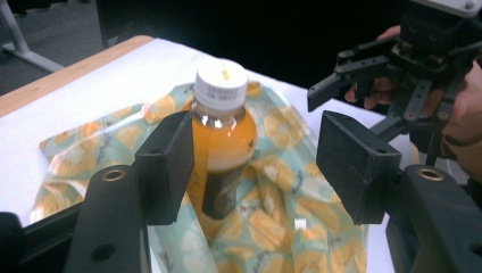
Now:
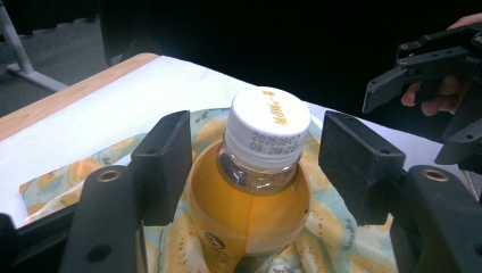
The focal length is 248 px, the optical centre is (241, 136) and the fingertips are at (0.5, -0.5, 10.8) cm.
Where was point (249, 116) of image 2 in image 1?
[207, 76]
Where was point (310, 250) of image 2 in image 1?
[271, 195]
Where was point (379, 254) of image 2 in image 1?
[317, 197]
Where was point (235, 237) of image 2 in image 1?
[201, 157]
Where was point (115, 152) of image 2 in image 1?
[117, 118]
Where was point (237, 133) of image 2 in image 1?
[200, 87]
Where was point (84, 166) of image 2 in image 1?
[92, 128]
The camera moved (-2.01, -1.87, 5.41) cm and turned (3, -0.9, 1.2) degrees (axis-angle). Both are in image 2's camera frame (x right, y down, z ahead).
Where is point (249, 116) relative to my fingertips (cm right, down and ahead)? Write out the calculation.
In image 1: (207, 76)
Lens distortion: small
Corrected for the turn = (207, 76) rotated by (-3, 0.9, -1.2) degrees = (210, 90)
Disparity in x = 210 - 249 = -39 px
Pixels from centre = 210 - 241 = -31 px
Depth = (focal length · move right - pixels from centre · move ahead) / disparity = (248 · (-2.01) - (-31) · 5.41) / (-39) = (-498.48 - (-167.71)) / (-39) = -330.77 / (-39) = 8.5 cm
Right of the camera = (x - centre x) · depth / focal length = (249 - 241) · 8.5 / 248 = 0.3 cm
Down from the camera = (y - centre y) · depth / focal length = (116 - 136) · 8.5 / 248 = -0.7 cm
Offset = (right, down, depth) - fingertips = (0.3, -0.7, 8.5) - (0.5, -0.5, 10.8) = (-0.2, -0.2, -2.3) cm
Between the fingers? yes
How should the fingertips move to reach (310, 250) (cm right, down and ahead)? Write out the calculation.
In image 1: (271, 195)
Lens distortion: small
Corrected for the turn = (271, 195) rotated by (-3, 0.9, -1.2) degrees = (277, 208)
Disparity in y = 208 - 250 = -42 px
Pixels from centre = 208 - 136 = 72 px
Depth = (focal length · move down - pixels from centre · move ahead) / disparity = (248 · (-1.87) - 72 · 5.41) / (-42) = (-463.76 - 389.52) / (-42) = -853.28 / (-42) = 20.3 cm
Right of the camera ≈ 5.8 cm
Down from the camera ≈ 9.4 cm
Offset = (right, down, depth) - fingertips = (5.8, 9.4, 20.3) - (0.5, -0.5, 10.8) = (5.3, 9.9, 9.5) cm
Between the fingers? no
